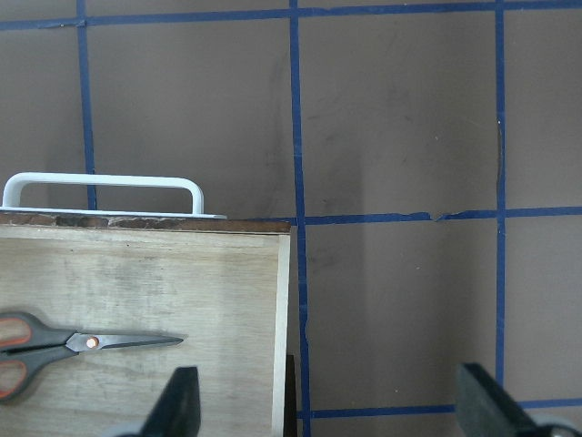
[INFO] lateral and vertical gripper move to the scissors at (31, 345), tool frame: 24.0 centimeters left, then 7.0 centimeters down.
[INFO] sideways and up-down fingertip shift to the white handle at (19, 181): 24.2 centimeters left, then 7.2 centimeters up.
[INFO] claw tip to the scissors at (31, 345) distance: 32.0 centimeters.
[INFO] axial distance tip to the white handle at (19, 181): 20.0 centimeters.
